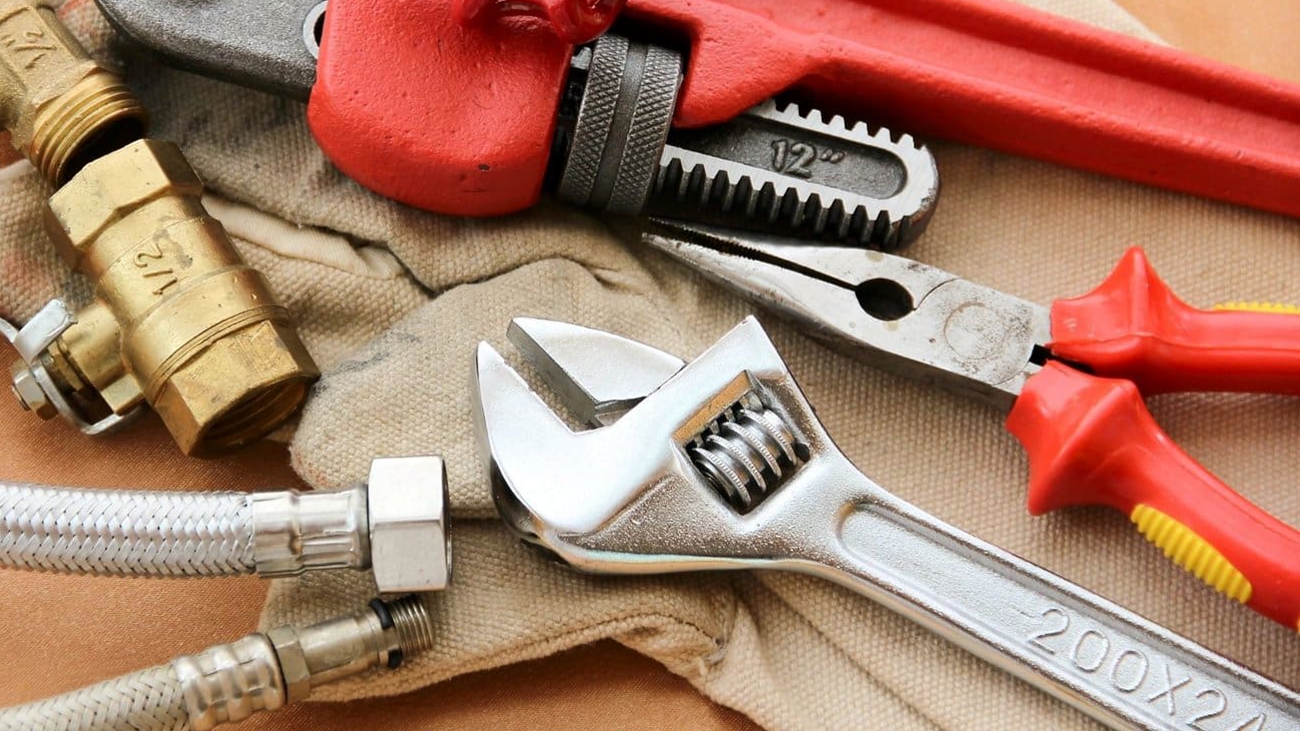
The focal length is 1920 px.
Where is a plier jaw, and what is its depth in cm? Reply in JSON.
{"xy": [878, 306], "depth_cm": 35.1}
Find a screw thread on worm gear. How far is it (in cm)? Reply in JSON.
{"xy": [746, 451], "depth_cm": 33.4}
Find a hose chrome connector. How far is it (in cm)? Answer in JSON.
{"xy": [362, 527], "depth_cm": 32.2}
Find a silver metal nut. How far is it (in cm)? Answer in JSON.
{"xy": [409, 523], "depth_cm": 31.9}
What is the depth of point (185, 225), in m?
0.34
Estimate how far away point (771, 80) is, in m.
0.35
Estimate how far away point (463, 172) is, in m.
0.34
